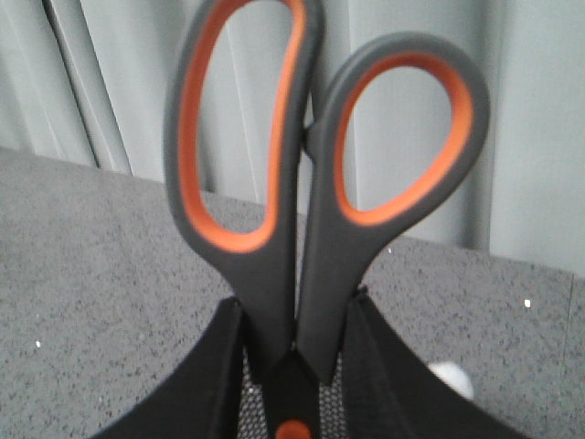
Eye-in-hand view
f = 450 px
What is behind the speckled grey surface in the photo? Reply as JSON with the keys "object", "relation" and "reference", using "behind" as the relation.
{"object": "pale grey folded or ridged backdrop", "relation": "behind", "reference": "speckled grey surface"}
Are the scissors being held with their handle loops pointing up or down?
The scissors are upright with their handle loops pointing up.
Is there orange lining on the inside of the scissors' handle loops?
Yes, the inside of both handle loops is orange.
How far do you reckon the spot at (x=181, y=128) is from the scissors @ (x=315, y=196)? No need to be exact. Say it as you would aloud.
four centimetres
